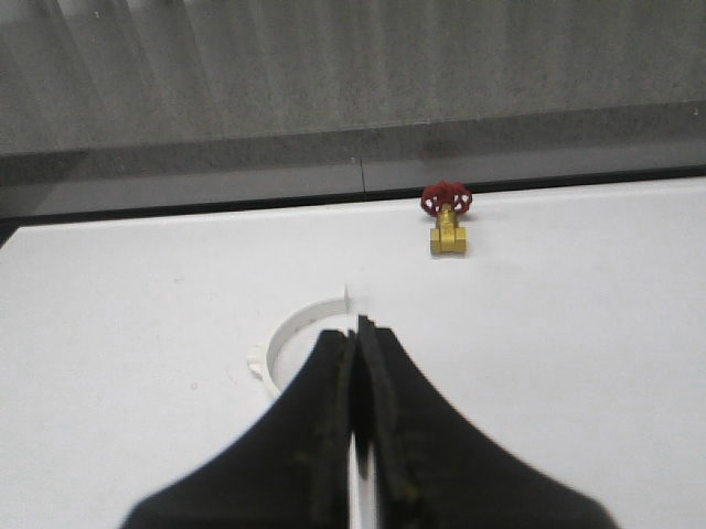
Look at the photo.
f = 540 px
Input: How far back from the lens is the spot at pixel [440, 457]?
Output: 7.0cm
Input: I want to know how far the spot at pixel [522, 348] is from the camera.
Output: 42.2cm
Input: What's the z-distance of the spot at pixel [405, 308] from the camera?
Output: 47.2cm
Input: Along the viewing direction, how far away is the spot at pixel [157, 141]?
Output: 59.6cm
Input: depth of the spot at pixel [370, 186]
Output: 60.2cm
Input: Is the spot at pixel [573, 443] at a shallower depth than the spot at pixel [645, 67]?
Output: yes
